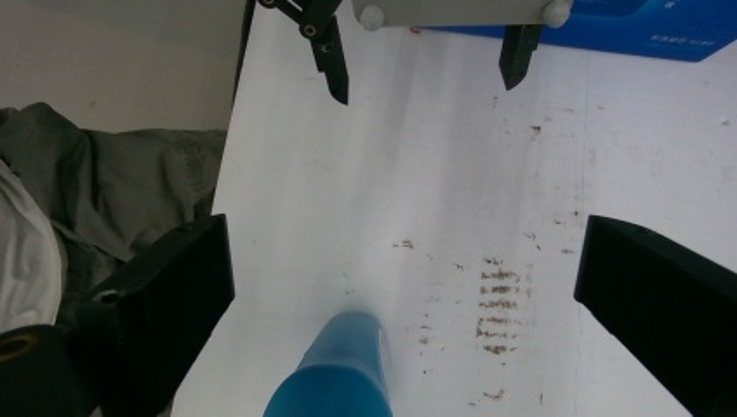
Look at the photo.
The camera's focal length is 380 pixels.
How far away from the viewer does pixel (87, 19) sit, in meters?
1.095 m or so.
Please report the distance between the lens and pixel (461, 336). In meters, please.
Approximately 0.290 m.
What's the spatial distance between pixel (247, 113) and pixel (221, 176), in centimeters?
Just about 5.9 cm.
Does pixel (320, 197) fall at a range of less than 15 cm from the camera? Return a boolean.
false
